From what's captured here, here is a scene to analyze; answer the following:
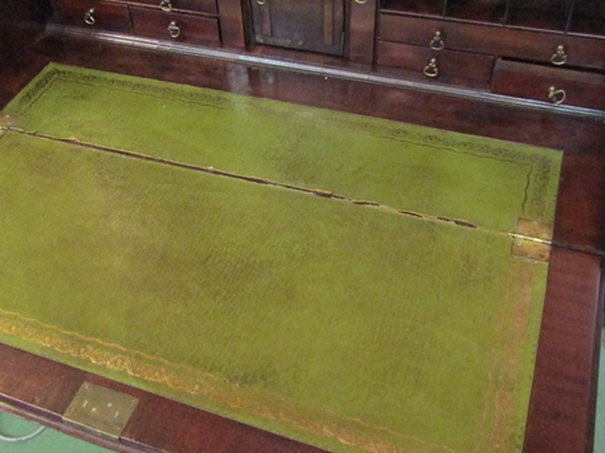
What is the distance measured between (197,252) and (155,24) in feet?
1.96

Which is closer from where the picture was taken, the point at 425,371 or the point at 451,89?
the point at 425,371

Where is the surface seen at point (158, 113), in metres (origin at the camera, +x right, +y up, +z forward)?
(-0.29, 0.23, 1.35)

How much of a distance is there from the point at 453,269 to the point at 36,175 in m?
0.77

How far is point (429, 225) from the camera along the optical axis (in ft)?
3.71

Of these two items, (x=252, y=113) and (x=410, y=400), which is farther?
(x=252, y=113)

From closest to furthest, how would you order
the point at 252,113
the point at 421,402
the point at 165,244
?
1. the point at 421,402
2. the point at 165,244
3. the point at 252,113

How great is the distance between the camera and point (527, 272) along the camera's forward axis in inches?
41.7

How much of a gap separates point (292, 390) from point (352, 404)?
0.27 feet

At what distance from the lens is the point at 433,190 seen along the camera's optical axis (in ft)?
3.88

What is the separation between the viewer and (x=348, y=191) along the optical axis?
1186 millimetres

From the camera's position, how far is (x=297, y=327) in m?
1.01

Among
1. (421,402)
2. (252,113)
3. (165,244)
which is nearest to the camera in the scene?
(421,402)

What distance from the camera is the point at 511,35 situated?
120 cm

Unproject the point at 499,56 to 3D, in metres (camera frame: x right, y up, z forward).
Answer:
(0.36, 0.31, 1.24)

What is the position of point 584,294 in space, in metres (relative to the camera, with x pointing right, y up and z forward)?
(0.41, -0.10, 1.02)

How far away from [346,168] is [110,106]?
20.6 inches

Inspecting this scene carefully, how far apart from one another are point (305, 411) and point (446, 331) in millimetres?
234

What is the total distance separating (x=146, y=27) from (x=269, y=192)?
1.77 feet

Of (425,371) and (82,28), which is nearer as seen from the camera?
(425,371)

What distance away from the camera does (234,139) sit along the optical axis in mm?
1291

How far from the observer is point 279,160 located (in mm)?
1246

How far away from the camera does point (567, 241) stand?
109 centimetres
